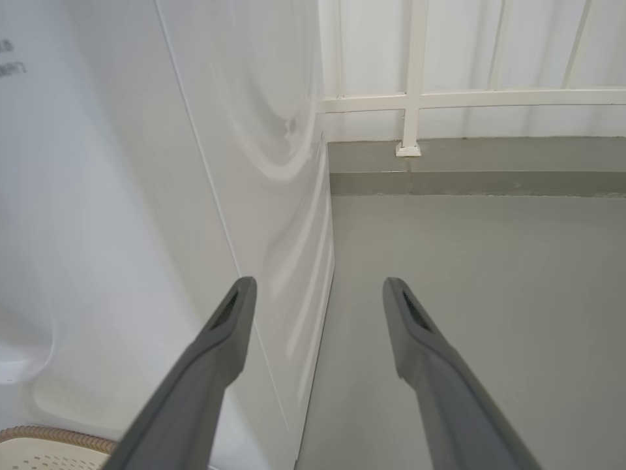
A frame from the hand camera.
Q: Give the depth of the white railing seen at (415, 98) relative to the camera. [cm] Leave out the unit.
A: 102.2
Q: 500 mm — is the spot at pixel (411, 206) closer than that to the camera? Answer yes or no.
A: No.
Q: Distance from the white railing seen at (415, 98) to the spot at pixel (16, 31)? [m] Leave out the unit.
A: 1.072
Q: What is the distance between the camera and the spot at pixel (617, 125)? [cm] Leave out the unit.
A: 103.9
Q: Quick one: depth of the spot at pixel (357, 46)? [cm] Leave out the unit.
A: 105.7
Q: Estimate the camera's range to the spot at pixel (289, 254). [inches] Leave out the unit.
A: 13.7
